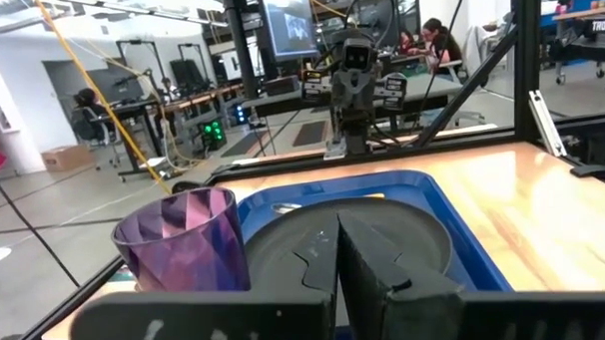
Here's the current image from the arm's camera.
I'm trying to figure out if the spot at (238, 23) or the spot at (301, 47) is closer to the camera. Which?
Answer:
spot at (238, 23)
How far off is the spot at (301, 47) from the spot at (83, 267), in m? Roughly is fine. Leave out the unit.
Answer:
2.4
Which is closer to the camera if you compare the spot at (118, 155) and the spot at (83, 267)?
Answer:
spot at (83, 267)
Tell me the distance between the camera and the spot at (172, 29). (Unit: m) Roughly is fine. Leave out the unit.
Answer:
5.8
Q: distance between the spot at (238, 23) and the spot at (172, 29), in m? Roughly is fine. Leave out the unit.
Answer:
5.4
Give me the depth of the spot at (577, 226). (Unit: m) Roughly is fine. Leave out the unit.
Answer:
0.4
